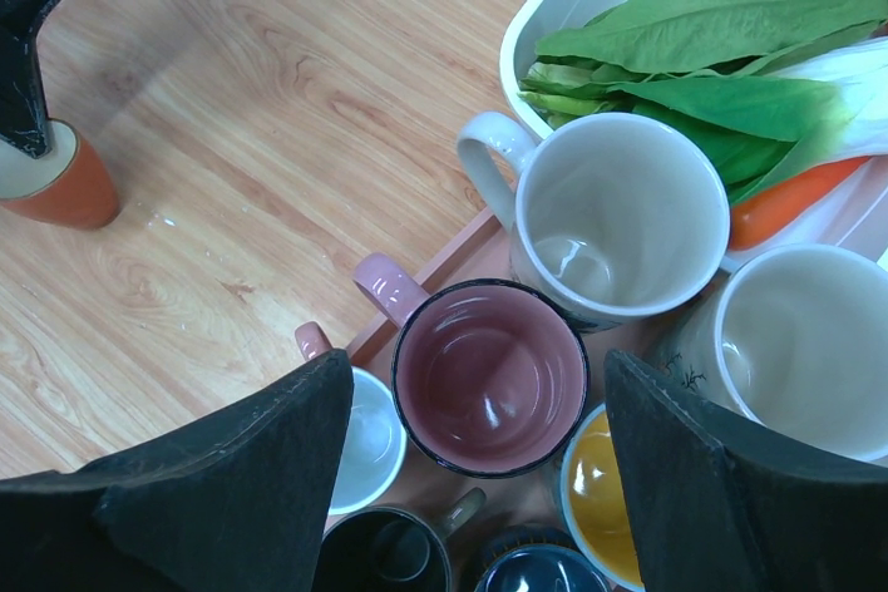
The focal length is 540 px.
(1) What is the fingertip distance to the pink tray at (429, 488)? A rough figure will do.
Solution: 22 centimeters
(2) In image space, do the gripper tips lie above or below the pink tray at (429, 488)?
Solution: Above
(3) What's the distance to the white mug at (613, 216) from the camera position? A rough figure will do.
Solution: 32 centimeters
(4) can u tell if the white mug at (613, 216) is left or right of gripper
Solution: Right
